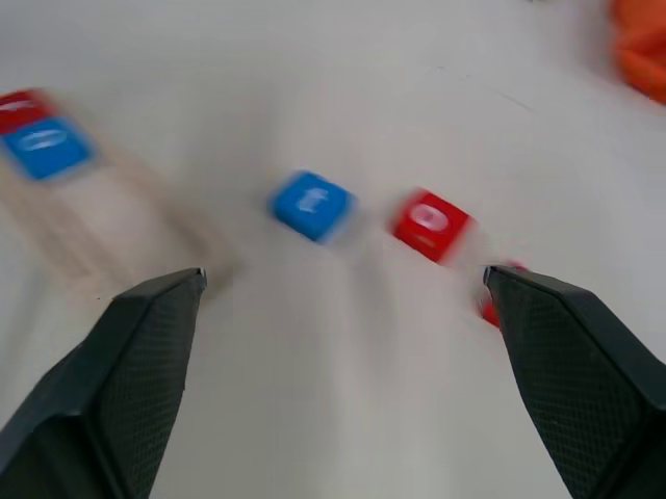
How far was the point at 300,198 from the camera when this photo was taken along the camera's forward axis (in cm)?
20.4

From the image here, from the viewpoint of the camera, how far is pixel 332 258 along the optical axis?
0.202 meters

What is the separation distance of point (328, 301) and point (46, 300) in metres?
0.120

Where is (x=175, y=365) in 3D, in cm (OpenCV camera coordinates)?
(-3.1, 2.4, 8.4)

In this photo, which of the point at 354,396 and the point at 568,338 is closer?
the point at 568,338

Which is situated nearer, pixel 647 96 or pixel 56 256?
pixel 56 256

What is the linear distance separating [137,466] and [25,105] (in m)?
0.219

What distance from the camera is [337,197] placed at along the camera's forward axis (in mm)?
206

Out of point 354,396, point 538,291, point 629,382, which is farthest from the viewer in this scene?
point 354,396

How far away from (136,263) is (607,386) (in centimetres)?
17.7

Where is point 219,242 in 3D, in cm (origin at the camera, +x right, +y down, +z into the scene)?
(-5.2, -0.3, 19.8)

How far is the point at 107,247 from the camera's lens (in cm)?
18.6

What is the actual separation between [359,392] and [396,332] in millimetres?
32

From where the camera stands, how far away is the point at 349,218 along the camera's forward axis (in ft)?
0.708

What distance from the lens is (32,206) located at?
0.193m

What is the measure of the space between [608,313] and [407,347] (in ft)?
0.376

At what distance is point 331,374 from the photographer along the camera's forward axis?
0.559 feet

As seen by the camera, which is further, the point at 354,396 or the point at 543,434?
the point at 354,396

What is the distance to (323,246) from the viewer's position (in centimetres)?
20.6

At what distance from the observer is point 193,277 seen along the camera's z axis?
0.094 meters

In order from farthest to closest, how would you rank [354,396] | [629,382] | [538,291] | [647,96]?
[647,96]
[354,396]
[538,291]
[629,382]

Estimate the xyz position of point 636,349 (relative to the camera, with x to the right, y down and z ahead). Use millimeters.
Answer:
(48, 16, 63)
